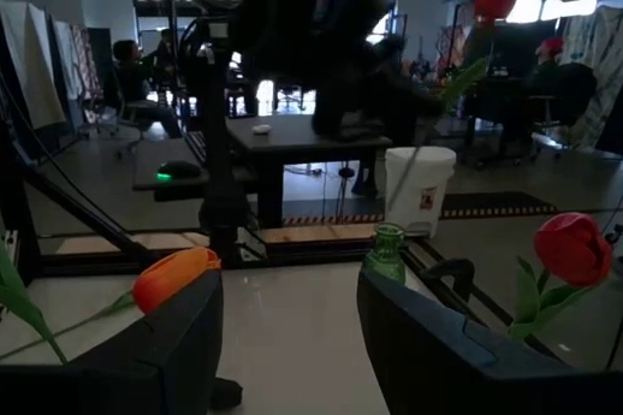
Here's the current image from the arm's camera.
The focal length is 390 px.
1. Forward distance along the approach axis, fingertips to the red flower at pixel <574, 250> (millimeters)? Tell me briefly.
90 mm ahead.
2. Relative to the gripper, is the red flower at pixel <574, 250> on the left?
no
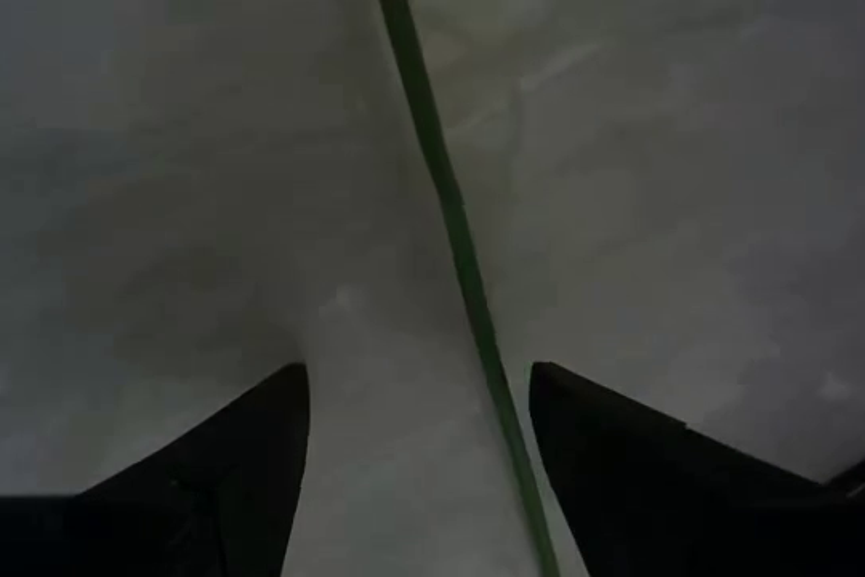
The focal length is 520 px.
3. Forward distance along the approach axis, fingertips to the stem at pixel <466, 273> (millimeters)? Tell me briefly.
10 mm ahead.
